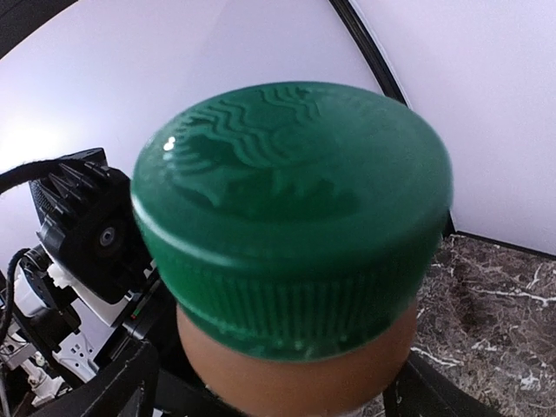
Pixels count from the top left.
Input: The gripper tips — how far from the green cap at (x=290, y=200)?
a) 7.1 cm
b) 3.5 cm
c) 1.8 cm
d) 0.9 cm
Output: a
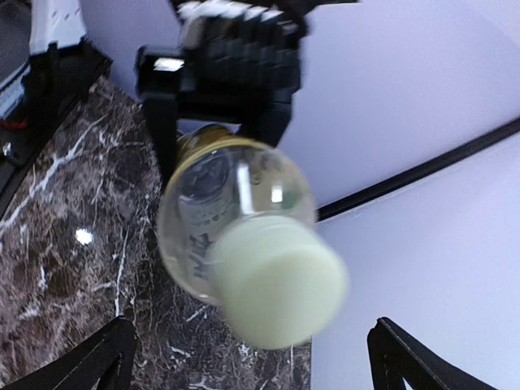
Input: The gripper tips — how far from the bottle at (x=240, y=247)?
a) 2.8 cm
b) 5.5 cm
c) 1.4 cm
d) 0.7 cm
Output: b
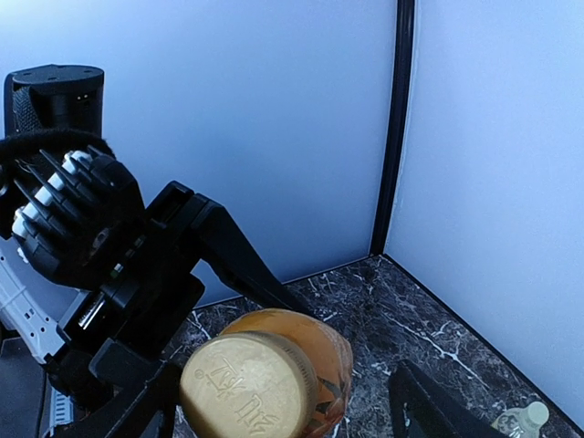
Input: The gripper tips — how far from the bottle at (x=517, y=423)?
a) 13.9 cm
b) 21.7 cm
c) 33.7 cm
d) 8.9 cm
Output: c
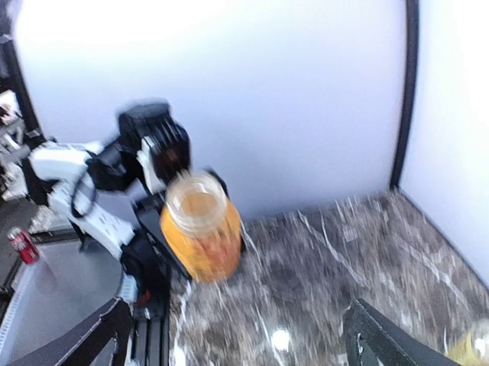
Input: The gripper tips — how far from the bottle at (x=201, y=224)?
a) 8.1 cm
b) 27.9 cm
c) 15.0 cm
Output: a
